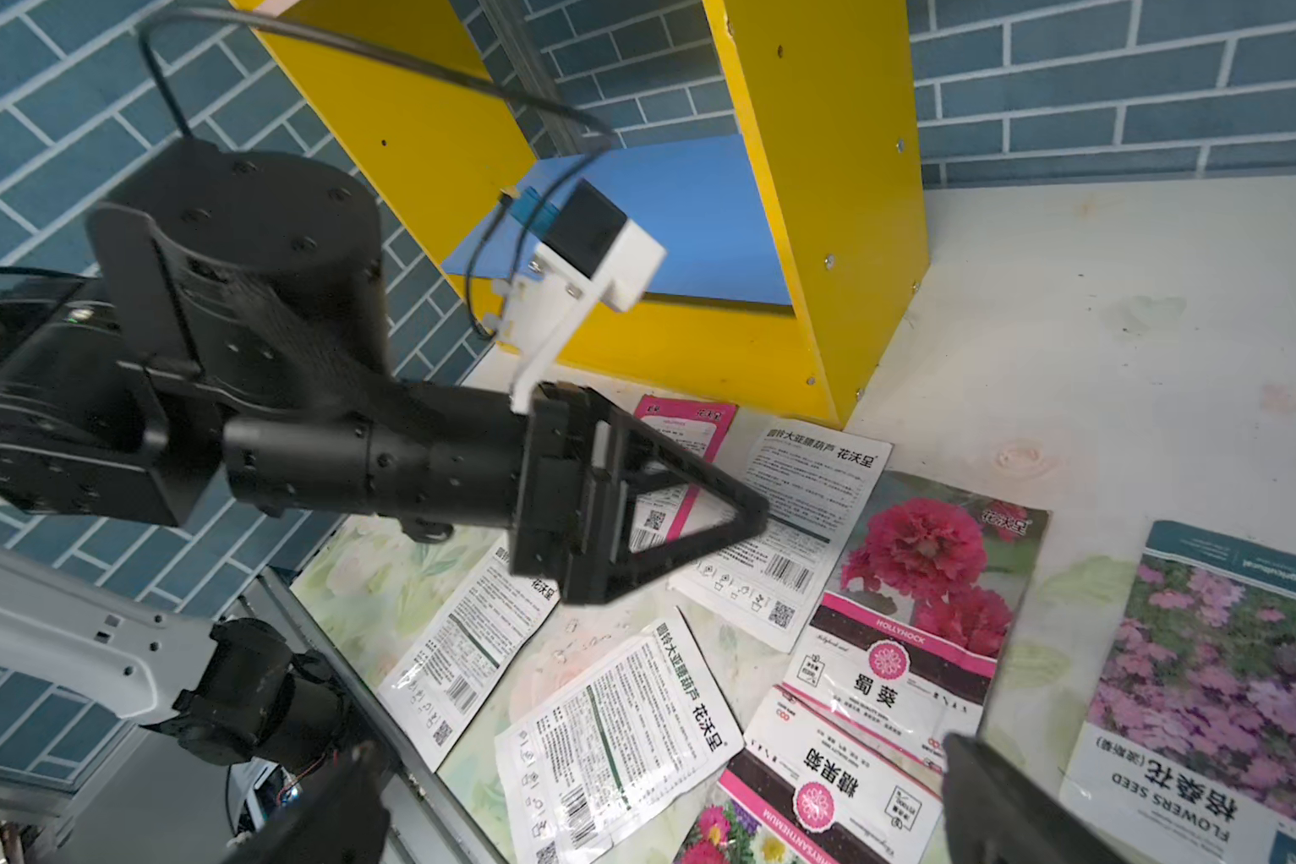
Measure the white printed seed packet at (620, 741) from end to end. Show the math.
True size ≈ 17.5 cm
Endpoints: (509, 825), (710, 675)
Size in pixels = √((710 - 509)² + (825 - 675)²) = 251 px
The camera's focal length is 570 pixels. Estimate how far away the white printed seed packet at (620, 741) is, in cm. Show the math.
Depth = focal length × true size / size in pixels = 570 × 17.5 / 251 = 39.7 cm
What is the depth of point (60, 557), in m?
0.598
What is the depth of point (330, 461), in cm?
21.1
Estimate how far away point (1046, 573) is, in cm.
35.7
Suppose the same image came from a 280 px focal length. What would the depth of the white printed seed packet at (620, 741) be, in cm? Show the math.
Depth = focal length × true size / size in pixels = 280 × 17.5 / 251 = 19.5 cm
